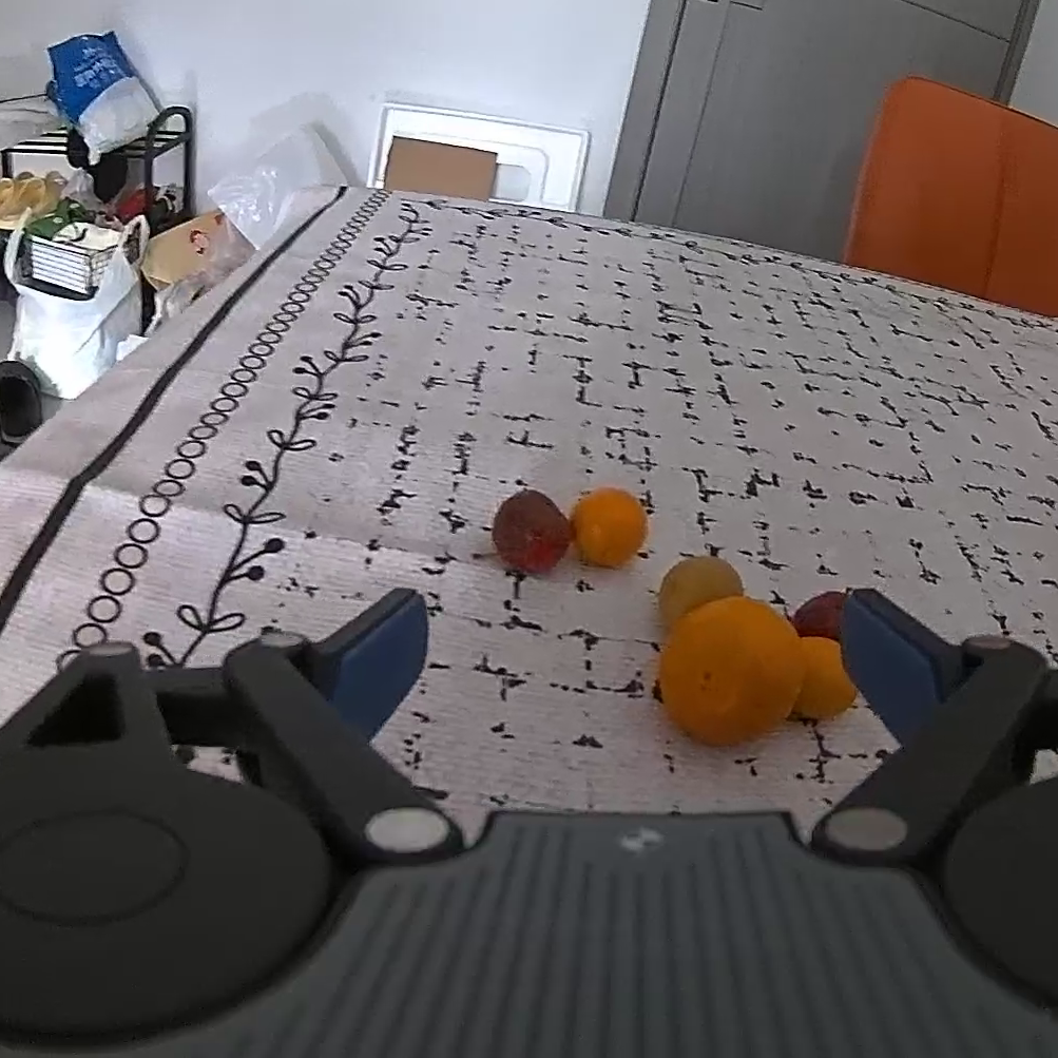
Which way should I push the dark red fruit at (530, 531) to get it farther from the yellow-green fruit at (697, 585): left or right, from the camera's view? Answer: left
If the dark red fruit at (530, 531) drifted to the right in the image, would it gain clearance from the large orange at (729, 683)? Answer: no
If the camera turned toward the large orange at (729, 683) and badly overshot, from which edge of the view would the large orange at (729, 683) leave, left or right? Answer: left
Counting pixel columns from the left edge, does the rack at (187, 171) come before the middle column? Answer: yes
